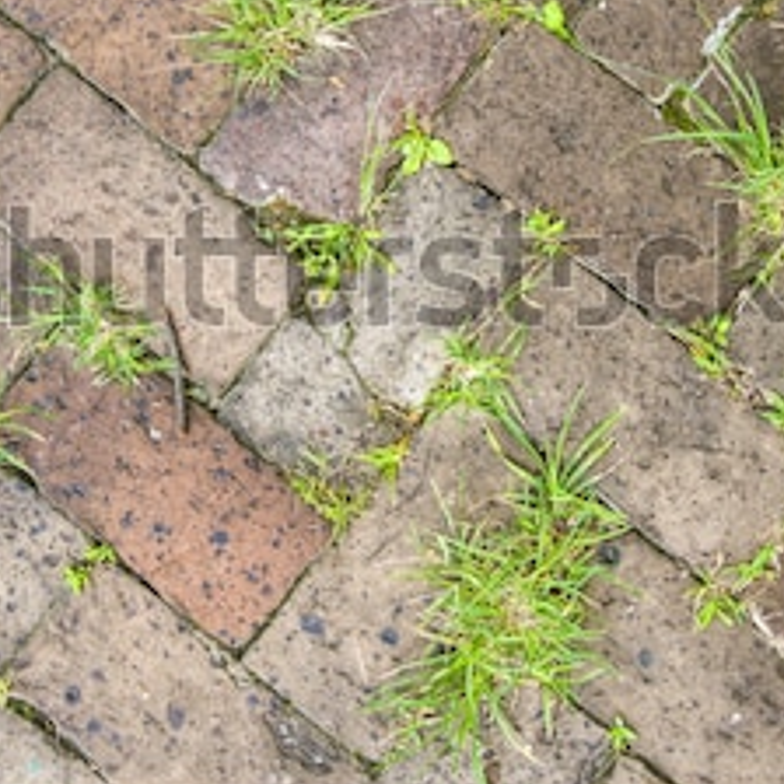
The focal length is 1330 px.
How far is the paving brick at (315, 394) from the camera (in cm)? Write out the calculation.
Opposite edges: (271, 336), (379, 443)
Actual size ≈ 27.4 cm
Apparent size = √((379 - 271)² + (443 - 336)²) = 152 px
Distance from the camera = focal length × actual size / apparent size = 1330 × 27.4 / 152 = 239.8 cm
